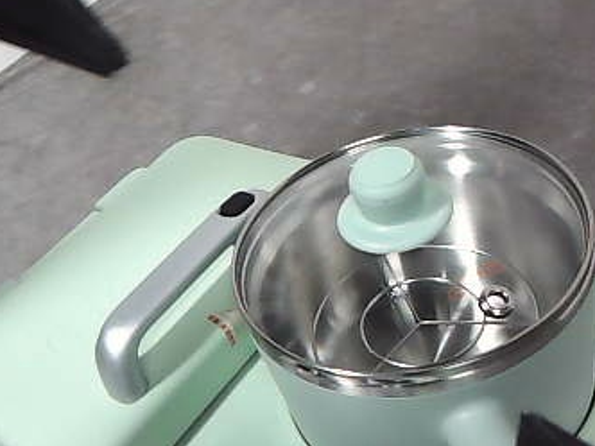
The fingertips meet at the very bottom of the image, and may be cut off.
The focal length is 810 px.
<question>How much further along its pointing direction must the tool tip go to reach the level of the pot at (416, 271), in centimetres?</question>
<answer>Estimated 24.3 centimetres.</answer>
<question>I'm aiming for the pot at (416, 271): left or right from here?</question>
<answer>Right, no doubt.</answer>
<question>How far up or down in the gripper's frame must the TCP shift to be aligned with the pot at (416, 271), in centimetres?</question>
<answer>Move 7.4 centimetres down.</answer>
